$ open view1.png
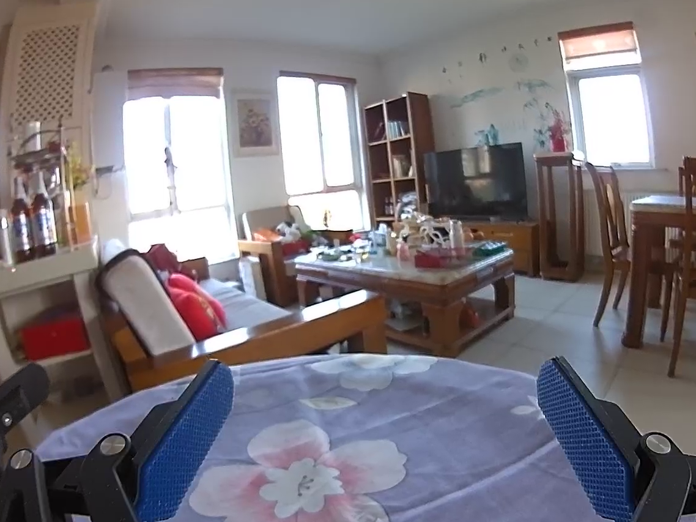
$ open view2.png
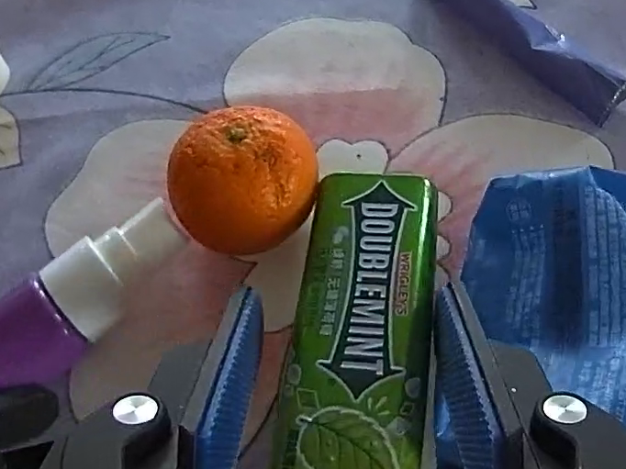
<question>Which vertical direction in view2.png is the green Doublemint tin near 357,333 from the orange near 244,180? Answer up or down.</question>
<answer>Down.</answer>
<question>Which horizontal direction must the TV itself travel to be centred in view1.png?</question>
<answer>Left.</answer>
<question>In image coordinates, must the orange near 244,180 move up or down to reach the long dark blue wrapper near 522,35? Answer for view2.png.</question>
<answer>Up.</answer>
